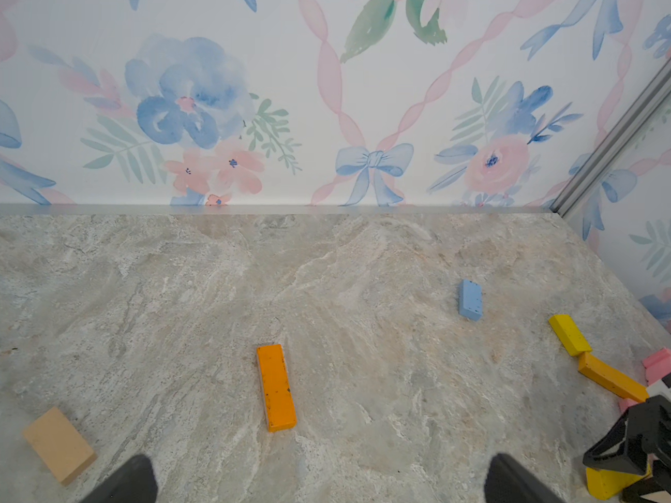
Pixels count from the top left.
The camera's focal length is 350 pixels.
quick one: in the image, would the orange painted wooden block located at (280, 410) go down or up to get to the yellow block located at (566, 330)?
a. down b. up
b. up
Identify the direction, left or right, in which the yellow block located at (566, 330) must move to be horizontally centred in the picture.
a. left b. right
a. left
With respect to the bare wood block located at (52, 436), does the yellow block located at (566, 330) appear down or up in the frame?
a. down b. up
b. up
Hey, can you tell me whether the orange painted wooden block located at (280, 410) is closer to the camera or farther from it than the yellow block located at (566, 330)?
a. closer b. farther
a. closer
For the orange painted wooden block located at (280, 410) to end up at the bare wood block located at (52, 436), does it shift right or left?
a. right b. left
b. left
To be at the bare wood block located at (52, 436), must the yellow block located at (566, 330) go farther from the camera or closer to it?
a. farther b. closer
b. closer
